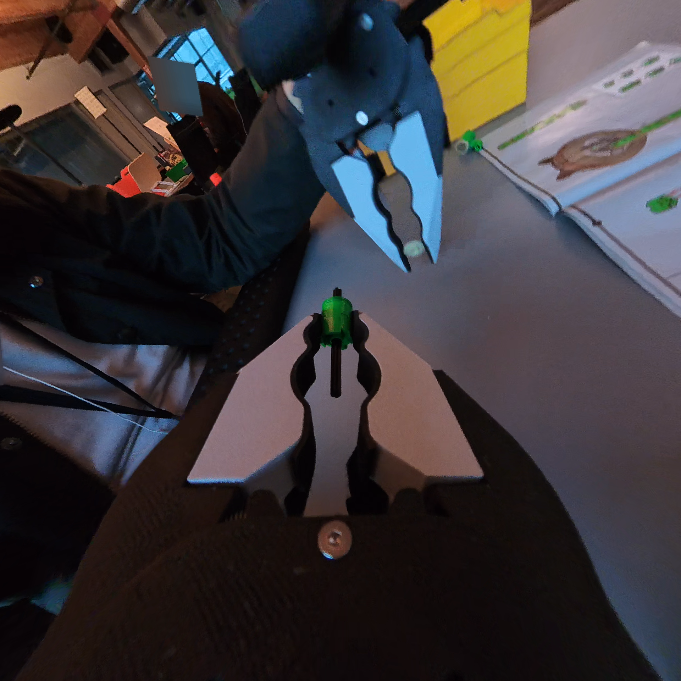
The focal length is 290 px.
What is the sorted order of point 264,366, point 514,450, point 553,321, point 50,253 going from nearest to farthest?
point 514,450
point 264,366
point 553,321
point 50,253

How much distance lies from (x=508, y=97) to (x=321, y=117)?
30.2cm

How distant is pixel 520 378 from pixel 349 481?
0.409ft

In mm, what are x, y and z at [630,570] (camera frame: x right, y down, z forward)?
(113, 90, 111)

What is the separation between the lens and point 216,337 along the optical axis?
42.6cm

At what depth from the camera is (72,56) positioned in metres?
4.61

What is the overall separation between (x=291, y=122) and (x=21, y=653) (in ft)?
1.57

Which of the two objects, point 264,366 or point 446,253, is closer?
point 264,366

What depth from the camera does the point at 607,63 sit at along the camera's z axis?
0.31m

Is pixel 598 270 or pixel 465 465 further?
pixel 598 270

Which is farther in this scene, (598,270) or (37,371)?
(37,371)

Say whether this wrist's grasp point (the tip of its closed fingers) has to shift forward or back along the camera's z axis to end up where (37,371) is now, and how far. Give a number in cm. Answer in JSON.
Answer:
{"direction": "forward", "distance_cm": 13.5}

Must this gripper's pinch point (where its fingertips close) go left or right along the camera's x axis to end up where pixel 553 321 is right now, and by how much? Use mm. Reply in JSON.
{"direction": "right", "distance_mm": 137}

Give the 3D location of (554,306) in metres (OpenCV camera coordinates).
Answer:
(0.140, -0.022, 0.186)

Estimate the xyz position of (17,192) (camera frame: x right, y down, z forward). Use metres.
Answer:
(-0.350, -0.160, 0.309)

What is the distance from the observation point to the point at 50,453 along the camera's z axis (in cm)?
27.1

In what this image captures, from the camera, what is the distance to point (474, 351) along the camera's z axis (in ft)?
0.65

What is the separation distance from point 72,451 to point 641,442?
44.2 cm

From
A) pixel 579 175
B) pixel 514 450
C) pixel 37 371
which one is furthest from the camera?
pixel 37 371

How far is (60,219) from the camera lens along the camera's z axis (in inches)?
12.85

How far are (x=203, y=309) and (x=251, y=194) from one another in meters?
0.20

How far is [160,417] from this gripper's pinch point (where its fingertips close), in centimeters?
30.5

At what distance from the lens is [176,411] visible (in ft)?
1.19

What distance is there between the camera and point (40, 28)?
418.1 cm

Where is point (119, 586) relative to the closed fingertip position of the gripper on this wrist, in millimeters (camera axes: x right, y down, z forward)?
(-35, 54, -105)

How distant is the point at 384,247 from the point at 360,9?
13.4cm

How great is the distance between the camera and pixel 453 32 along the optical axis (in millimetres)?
437
